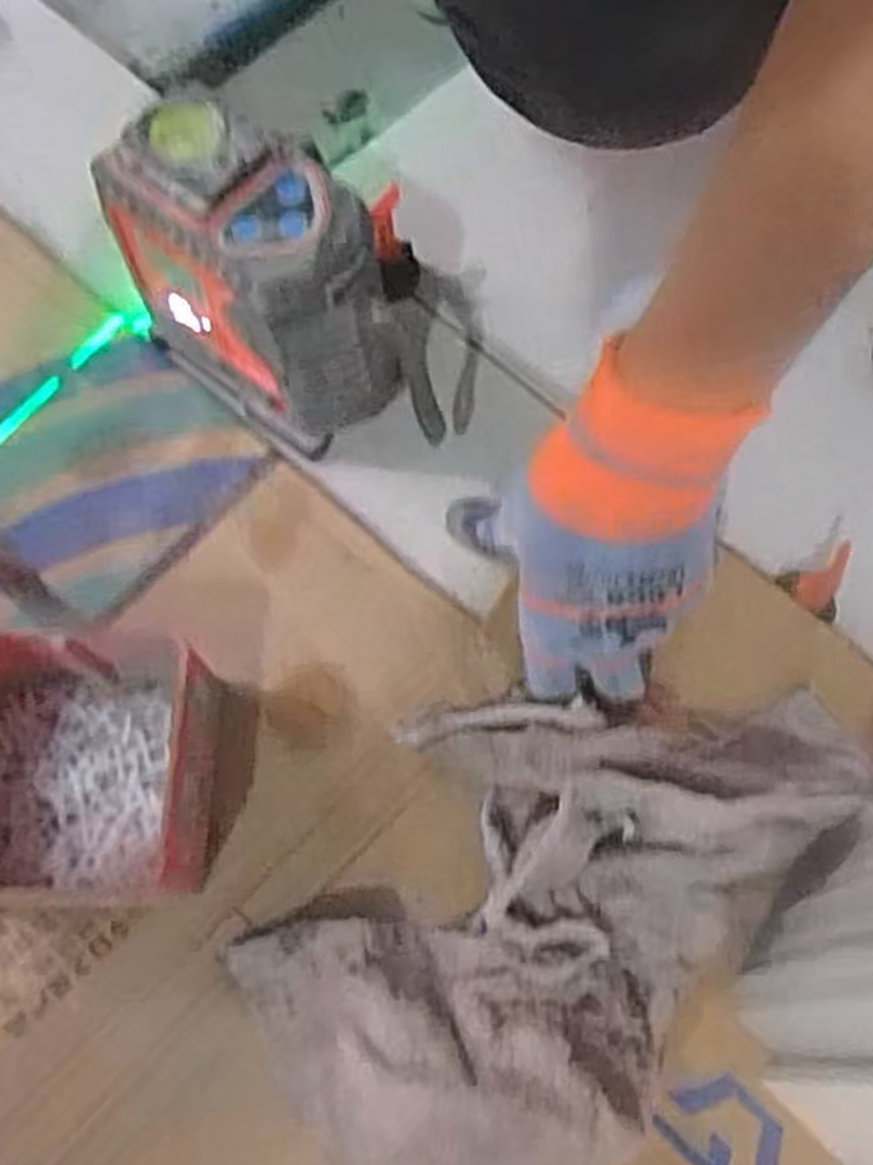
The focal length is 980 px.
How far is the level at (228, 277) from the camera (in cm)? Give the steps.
Edges: (120, 133), (391, 404)
Actual size ~ 16.7 cm
Apparent size = sqrt((391 - 120)**2 + (404 - 133)**2) = 383 px
Depth = focal length * actual size / apparent size = 980 * 16.7 / 383 = 42.7 cm
